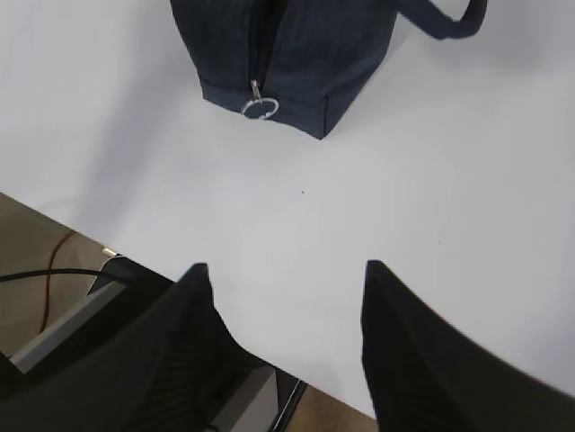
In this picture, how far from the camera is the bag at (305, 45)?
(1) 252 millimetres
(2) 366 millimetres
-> 1
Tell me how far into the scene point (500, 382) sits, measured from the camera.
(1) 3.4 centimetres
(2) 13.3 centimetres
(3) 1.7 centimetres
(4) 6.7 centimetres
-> 4
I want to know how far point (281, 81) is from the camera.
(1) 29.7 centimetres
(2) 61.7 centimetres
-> 1
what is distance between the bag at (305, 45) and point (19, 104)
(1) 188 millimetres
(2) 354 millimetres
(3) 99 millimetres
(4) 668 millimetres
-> 2
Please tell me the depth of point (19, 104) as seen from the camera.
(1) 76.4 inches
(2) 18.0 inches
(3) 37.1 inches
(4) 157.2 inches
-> 2
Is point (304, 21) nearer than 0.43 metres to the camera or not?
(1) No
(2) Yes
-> 2
